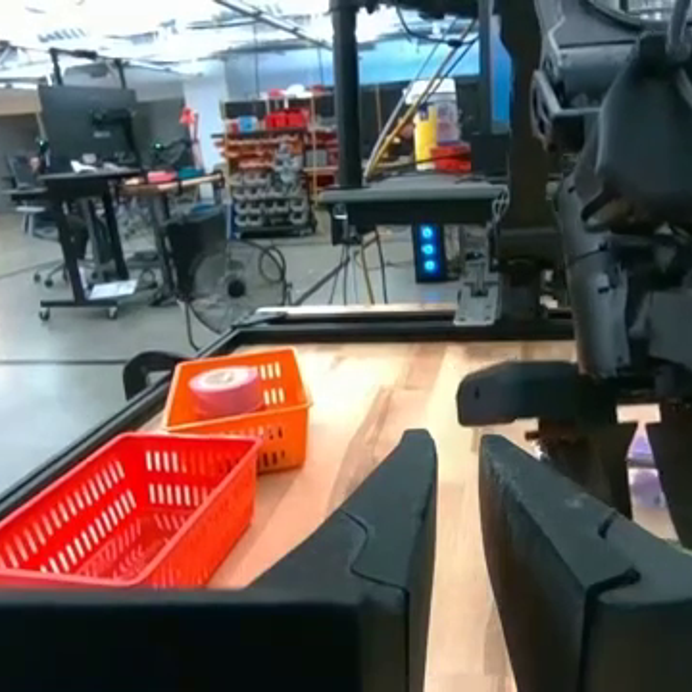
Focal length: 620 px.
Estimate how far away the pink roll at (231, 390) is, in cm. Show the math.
Real size ≈ 6.3 cm
Endpoints: (192, 397), (260, 386)
Size in pixels = √((260 − 192)² + (397 − 386)²) = 69 px
Depth = focal length × real size / size in pixels = 620 × 6.3 / 69 = 56.6 cm
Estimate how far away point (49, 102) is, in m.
3.50
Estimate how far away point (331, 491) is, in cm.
51.4
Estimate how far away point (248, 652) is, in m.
0.04
